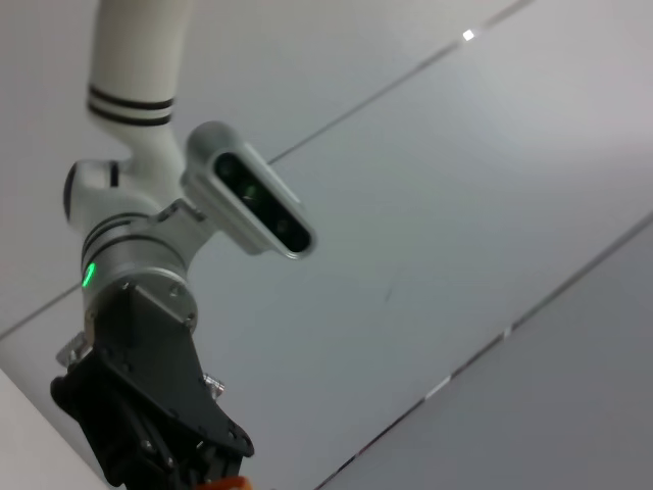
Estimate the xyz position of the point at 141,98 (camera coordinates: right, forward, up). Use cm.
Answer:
(-13.7, 44.4, 10.6)

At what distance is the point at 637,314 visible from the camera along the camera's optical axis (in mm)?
866

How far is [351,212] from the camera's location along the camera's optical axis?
2.903 feet

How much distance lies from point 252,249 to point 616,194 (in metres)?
0.795

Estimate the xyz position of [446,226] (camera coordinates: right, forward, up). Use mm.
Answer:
(170, 931, 31)

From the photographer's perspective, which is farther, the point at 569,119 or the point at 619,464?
the point at 569,119

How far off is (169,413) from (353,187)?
2.144ft

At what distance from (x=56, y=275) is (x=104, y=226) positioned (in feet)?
1.464

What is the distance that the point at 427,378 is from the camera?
961mm

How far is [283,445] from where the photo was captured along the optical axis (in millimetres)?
911

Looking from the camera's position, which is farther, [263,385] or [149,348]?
[263,385]

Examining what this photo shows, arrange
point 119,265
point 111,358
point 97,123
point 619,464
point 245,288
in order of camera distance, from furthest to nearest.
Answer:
point 245,288
point 619,464
point 97,123
point 119,265
point 111,358

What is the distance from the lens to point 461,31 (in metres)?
0.889

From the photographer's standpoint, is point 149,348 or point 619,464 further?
point 619,464

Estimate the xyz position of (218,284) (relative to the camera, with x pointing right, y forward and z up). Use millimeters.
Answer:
(-158, 848, -52)

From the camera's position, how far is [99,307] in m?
0.331

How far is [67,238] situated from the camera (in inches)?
31.19

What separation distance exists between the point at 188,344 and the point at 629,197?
2.937 ft

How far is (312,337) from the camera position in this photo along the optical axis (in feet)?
2.948

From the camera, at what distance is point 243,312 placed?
86.4cm

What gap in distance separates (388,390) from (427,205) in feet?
0.943

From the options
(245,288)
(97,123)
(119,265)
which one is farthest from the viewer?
(245,288)

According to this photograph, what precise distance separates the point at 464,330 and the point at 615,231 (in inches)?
11.96
